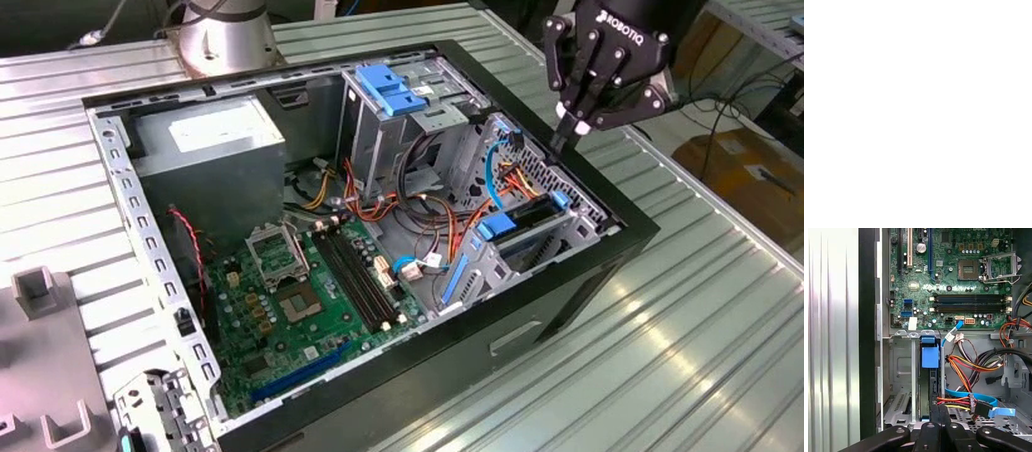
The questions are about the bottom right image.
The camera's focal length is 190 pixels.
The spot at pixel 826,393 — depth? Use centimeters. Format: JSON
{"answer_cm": 41}
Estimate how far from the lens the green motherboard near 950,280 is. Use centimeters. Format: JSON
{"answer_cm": 38}
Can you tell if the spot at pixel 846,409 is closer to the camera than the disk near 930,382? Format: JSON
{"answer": false}
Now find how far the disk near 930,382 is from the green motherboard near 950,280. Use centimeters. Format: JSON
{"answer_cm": 23}
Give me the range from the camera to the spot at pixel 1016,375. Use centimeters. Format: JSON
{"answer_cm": 34}
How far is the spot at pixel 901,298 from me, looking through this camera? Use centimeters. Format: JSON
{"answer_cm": 39}
